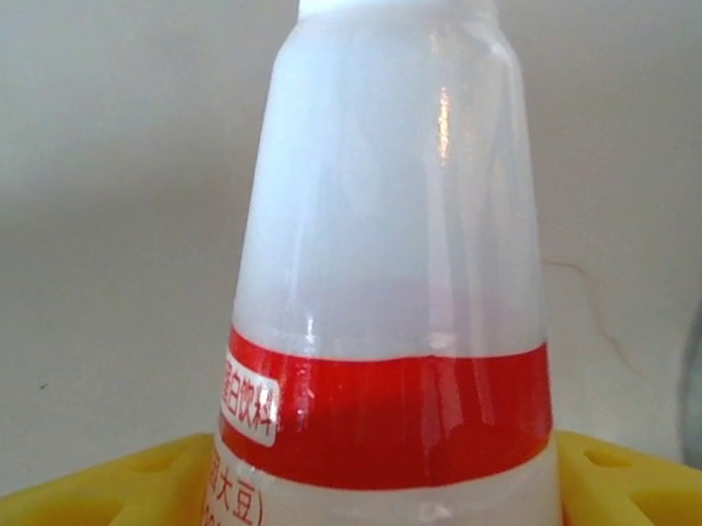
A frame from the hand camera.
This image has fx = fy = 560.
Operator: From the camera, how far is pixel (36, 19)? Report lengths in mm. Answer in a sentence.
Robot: Looking through the camera, pixel (36, 19) is about 135 mm away.
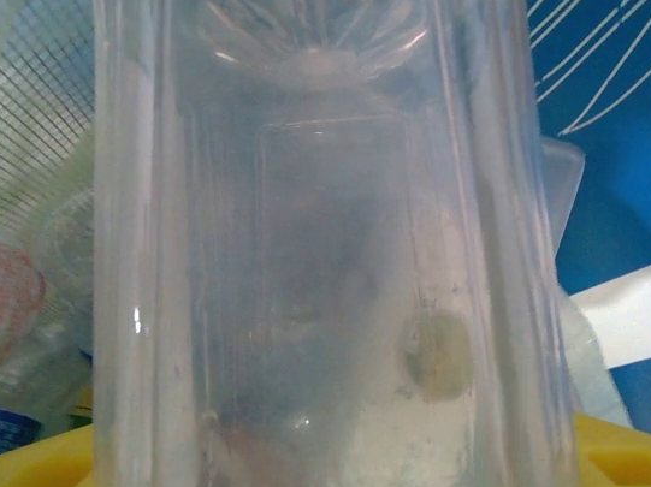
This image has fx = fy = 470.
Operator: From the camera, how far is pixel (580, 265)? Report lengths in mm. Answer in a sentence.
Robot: Looking through the camera, pixel (580, 265) is about 323 mm away.
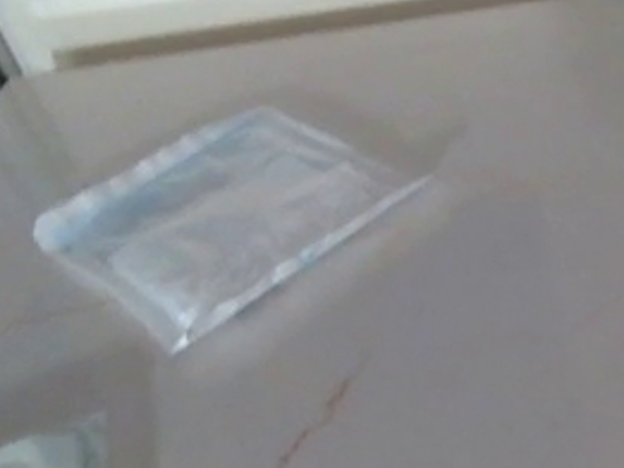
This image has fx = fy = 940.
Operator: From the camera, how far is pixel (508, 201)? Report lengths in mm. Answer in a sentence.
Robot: Looking through the camera, pixel (508, 201) is about 297 mm away.
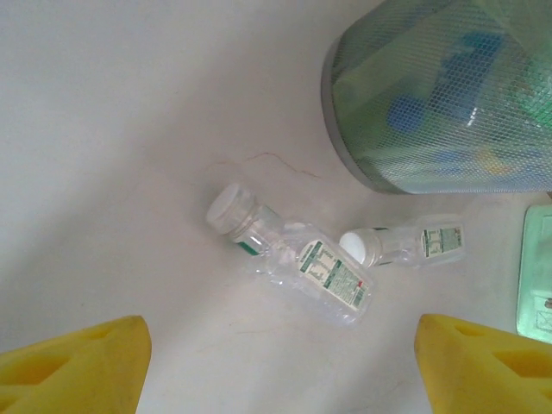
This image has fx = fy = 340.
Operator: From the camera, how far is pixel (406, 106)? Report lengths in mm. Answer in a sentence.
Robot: Looking through the camera, pixel (406, 106) is about 288 mm away.
